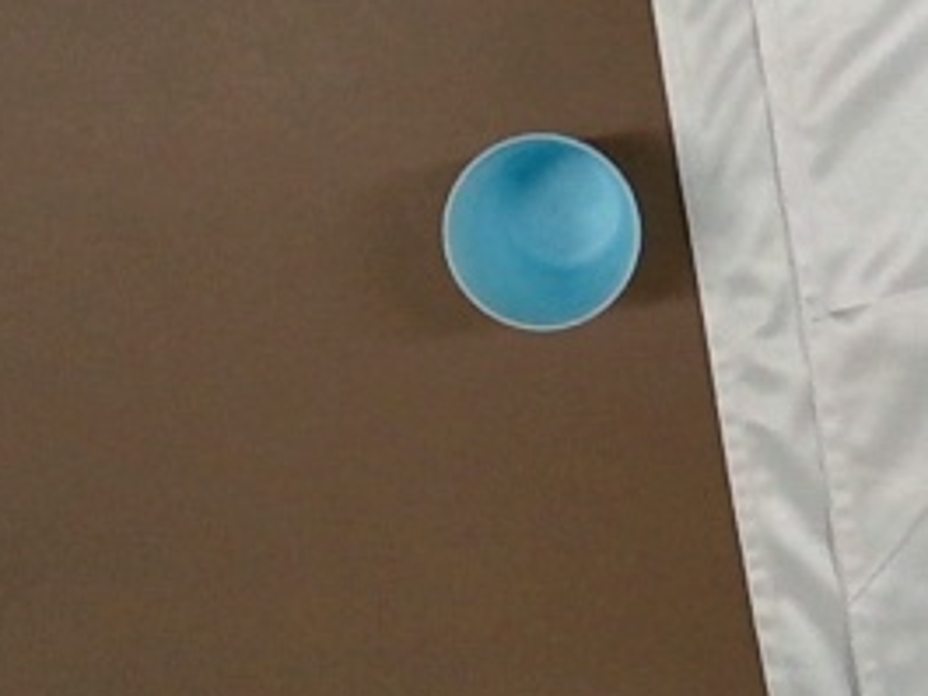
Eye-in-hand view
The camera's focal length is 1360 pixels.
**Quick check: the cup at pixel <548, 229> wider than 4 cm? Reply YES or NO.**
YES

